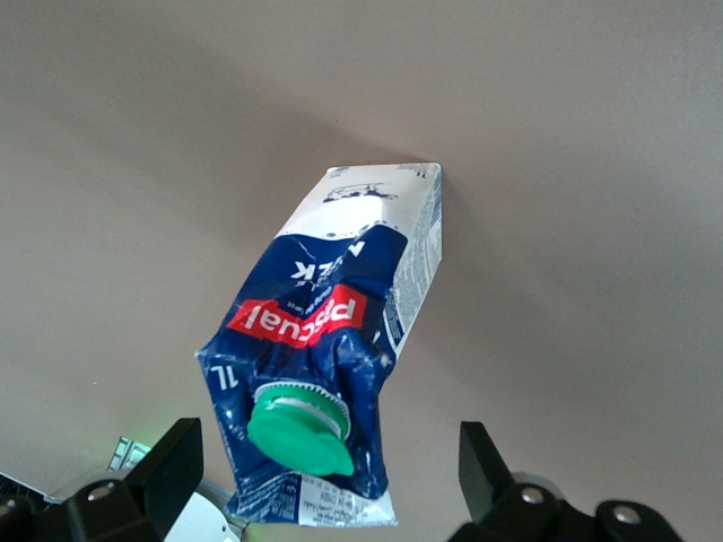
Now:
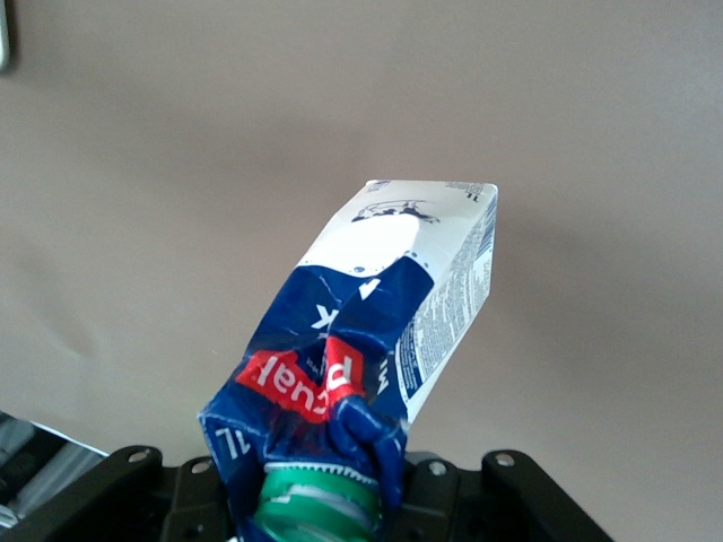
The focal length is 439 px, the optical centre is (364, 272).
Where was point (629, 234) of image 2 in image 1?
[602, 344]
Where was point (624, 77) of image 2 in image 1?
[635, 153]
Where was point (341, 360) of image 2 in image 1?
moved
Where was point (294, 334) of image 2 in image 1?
moved
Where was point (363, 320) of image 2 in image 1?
moved
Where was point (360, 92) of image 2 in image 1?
[268, 106]
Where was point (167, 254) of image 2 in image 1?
[22, 265]
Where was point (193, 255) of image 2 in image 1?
[55, 272]
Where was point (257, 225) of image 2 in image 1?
[132, 251]
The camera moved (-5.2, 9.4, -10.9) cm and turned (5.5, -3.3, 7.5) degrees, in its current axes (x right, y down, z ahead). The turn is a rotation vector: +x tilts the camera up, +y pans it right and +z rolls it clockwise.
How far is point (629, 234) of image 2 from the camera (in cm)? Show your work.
Same point in image 1: (602, 344)
Lens distortion: small
Without the rotation = (602, 344) rotated by (-5.5, 3.3, -7.5) degrees = (651, 356)
Disparity in y = 356 - 234 = 122 px
Pixels from centre = 356 - 272 = 84 px
Depth = (focal length × move down - pixels from centre × move ahead) / disparity = (439 × 9.4 - 84 × (-10.9)) / 122 = (4126.6 - (-915.6)) / 122 = 5042.2 / 122 = 41.3 cm
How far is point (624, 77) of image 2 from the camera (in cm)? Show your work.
Same point in image 1: (635, 153)
Lens distortion: small
Without the rotation = (635, 153) rotated by (-5.5, 3.3, -7.5) degrees = (648, 158)
Disparity in y = 158 - 77 = 81 px
Pixels from centre = 158 - 272 = -114 px
Depth = (focal length × move down - pixels from centre × move ahead) / disparity = (439 × 9.4 - (-114) × (-10.9)) / 81 = (4126.6 - 1242.6) / 81 = 2884 / 81 = 35.6 cm
